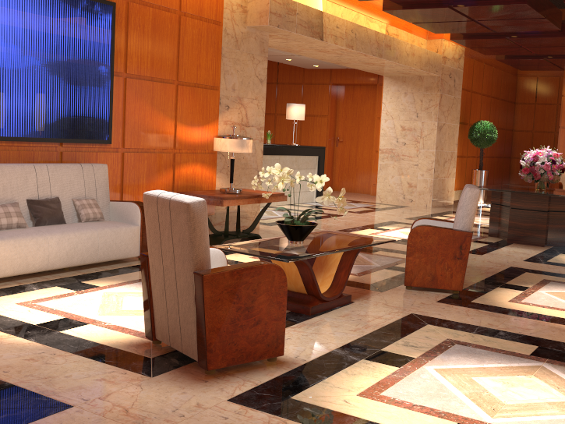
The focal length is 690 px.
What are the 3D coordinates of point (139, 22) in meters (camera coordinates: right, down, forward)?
(-1.55, -2.05, 7.54)

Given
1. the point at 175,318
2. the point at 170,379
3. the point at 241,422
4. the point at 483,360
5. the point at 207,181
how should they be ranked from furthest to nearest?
the point at 207,181, the point at 483,360, the point at 175,318, the point at 170,379, the point at 241,422

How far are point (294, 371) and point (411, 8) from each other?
24.5ft

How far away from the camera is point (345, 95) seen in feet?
56.4

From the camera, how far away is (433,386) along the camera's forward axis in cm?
375

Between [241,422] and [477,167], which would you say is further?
[477,167]

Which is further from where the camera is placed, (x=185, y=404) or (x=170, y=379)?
(x=170, y=379)

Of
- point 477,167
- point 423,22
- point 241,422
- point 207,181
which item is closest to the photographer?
point 241,422

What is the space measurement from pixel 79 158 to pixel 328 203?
3023 mm

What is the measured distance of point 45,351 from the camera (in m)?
4.11

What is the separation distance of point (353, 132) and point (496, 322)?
1229cm

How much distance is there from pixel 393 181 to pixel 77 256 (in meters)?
9.57

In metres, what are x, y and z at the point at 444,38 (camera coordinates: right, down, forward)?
(3.33, -3.56, 13.95)

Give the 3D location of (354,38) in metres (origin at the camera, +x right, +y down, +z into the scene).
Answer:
(1.15, -2.76, 10.89)

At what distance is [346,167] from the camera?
1731 cm

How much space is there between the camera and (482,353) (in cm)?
439

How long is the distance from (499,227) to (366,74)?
7.43 m

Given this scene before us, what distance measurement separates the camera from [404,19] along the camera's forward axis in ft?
35.6

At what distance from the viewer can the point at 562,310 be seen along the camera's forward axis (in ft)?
18.6

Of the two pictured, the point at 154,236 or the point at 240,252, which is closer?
the point at 154,236

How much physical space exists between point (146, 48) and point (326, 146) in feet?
32.4

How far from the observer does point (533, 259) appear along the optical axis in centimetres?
826

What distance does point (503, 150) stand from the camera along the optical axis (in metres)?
19.4
